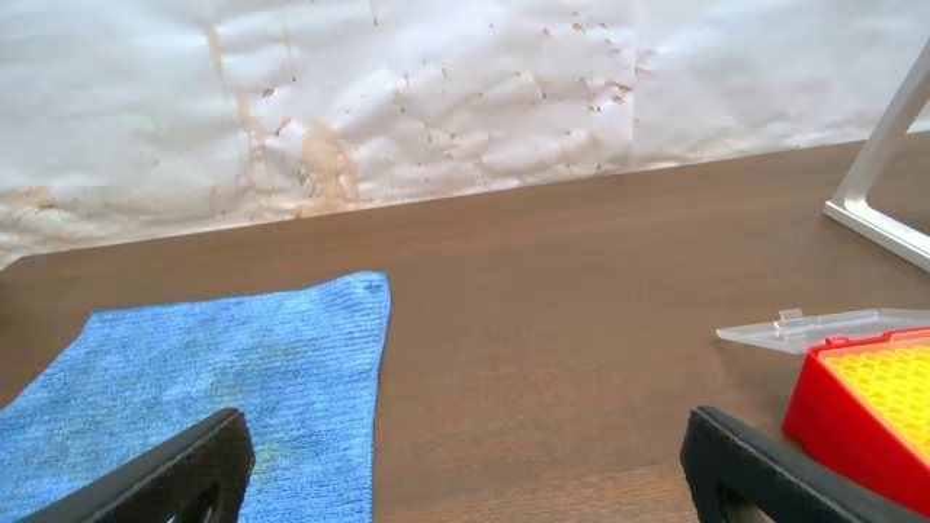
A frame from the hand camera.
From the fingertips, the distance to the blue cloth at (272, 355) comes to 33 centimeters.
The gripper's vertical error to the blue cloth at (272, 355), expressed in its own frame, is 16 centimeters down.
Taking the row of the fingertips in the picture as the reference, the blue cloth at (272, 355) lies above it.
